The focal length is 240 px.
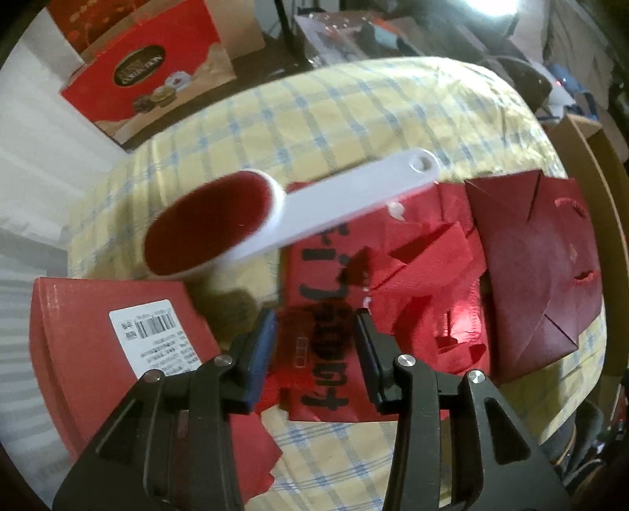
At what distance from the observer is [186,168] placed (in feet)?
0.605

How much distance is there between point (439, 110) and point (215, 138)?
205 millimetres

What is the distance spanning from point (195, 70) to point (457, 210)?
0.504 meters

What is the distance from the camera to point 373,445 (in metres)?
0.135

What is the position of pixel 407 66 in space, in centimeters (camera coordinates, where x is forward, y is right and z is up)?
(17.8, 10.0, 19.9)

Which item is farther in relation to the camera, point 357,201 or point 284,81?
point 284,81

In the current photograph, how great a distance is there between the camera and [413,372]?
0.070m

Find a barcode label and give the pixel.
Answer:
(155, 336)

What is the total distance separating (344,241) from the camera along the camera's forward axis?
0.154m

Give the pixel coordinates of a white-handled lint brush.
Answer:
(275, 212)

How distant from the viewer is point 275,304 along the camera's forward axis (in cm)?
16.0

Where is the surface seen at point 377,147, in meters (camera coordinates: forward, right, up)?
(0.169, 0.052, 0.085)

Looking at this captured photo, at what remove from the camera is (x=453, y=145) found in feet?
0.530

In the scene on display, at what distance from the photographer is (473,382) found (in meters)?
0.060

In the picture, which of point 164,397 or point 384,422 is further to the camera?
point 384,422

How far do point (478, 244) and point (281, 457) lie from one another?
0.715 ft

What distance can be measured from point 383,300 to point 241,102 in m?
0.211

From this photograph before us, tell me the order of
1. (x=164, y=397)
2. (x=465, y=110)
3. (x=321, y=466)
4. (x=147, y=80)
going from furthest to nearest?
(x=147, y=80), (x=465, y=110), (x=321, y=466), (x=164, y=397)

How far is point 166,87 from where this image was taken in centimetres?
32.8
